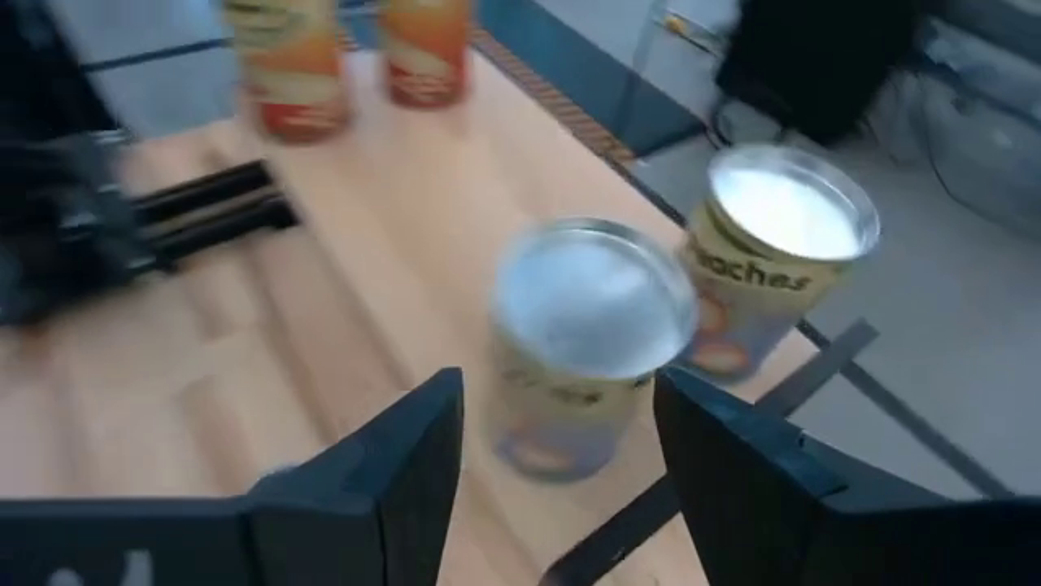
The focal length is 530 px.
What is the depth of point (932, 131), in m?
2.167
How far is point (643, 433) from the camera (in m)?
0.252
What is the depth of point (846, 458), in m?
0.068
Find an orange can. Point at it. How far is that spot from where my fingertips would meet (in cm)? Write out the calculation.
Where the fingertips would meet: at (570, 387), depth ~ 10.9 cm
Orange can: at (287, 30), depth ~ 29.2 cm
Ahead = object depth - fingertip depth = 29.2 - 10.9 = 18.3 cm
Right of the fingertips ~ -13.9 cm
Down from the fingertips ~ -16.7 cm
Total distance = sqrt(ahead**2 + right**2 + down**2) = sqrt(18.3**2 + (-13.9)**2 + (-16.7)**2) = 28.4 cm
